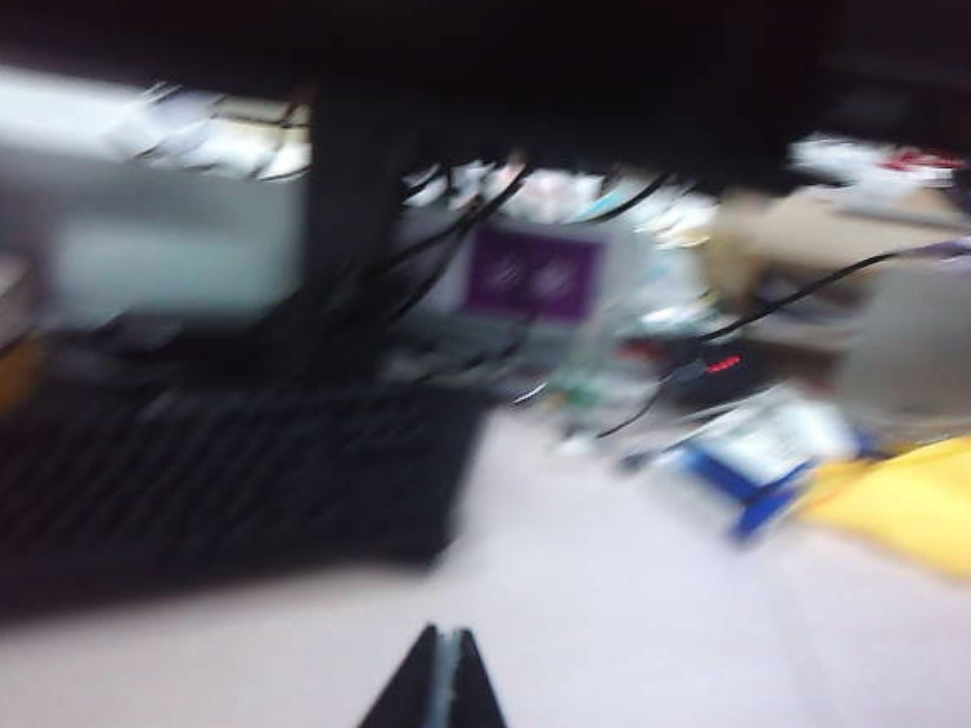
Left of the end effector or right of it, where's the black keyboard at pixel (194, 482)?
left

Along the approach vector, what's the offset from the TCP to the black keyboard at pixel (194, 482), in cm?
29.8 cm

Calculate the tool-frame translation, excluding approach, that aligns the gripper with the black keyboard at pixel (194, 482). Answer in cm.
left: 19.2 cm / down: 22.6 cm

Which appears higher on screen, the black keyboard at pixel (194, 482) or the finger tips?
the black keyboard at pixel (194, 482)

